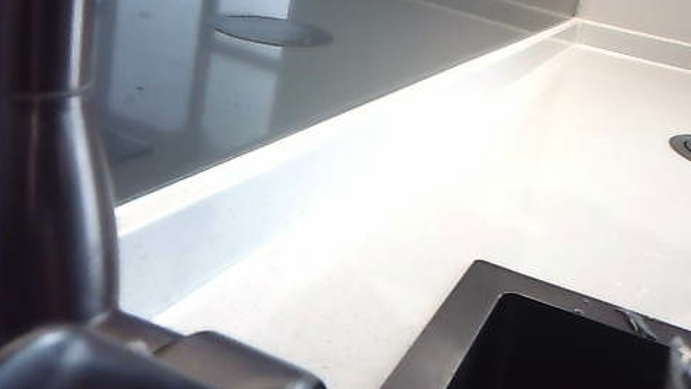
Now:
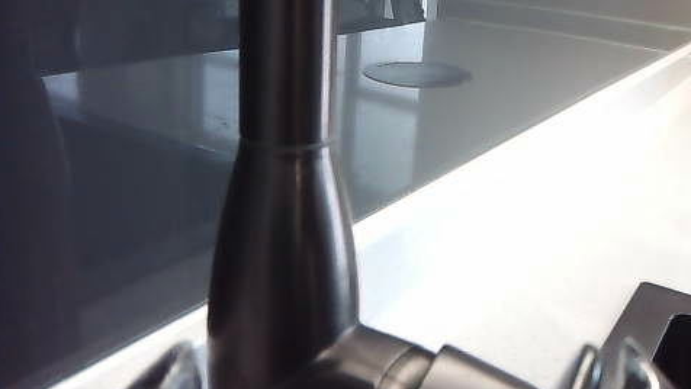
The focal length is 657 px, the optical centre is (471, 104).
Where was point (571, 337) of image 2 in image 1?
[395, 315]
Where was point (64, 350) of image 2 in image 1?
out of view
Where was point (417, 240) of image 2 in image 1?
[238, 208]
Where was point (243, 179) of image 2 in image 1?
out of view
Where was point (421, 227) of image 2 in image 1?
[245, 194]
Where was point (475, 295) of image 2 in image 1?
[300, 268]
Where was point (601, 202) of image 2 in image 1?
[448, 176]
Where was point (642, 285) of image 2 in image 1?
[475, 262]
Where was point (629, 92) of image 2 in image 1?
[489, 68]
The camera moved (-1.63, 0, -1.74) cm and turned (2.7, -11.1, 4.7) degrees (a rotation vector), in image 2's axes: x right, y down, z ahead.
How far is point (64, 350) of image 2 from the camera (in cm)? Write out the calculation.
Match in image 1: out of view, so can't triangulate
Estimated depth ≈ 21.7 cm
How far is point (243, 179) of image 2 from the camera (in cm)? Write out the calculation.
Match in image 1: out of view, so can't triangulate
Estimated depth ≈ 16.6 cm
